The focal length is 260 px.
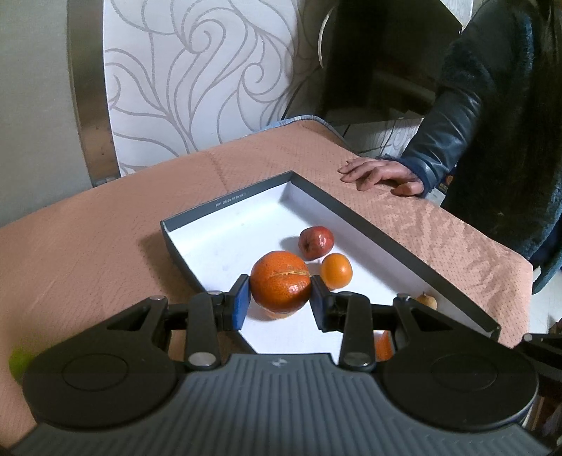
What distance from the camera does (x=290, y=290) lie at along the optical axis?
0.135 metres

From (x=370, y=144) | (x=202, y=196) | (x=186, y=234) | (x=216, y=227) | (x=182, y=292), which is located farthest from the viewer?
(x=370, y=144)

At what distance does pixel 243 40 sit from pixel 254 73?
0.282ft

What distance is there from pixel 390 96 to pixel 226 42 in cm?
52.8

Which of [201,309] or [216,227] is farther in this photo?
[216,227]

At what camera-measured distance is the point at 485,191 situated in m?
0.417

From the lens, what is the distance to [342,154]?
1.616 feet

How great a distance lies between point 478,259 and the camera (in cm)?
30.0

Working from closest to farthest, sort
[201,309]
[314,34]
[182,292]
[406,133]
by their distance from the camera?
[201,309]
[182,292]
[314,34]
[406,133]

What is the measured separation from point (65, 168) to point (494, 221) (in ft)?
2.638

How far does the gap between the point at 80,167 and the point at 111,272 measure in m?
0.250

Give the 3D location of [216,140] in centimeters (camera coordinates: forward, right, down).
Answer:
(56.4, -14.6, -18.3)

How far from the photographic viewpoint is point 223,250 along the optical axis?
0.871 ft

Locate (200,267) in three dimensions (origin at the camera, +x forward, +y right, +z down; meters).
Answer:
(0.244, -0.078, 0.045)

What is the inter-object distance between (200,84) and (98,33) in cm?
24.9

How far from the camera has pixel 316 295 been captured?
124mm

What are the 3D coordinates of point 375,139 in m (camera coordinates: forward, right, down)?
(0.991, 0.388, -0.333)

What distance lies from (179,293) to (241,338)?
3.63 inches

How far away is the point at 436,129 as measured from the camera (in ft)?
1.312

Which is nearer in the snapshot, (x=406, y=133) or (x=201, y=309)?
(x=201, y=309)

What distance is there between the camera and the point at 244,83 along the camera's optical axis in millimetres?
519

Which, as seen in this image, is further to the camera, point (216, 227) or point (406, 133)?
point (406, 133)

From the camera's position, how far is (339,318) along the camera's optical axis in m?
0.103
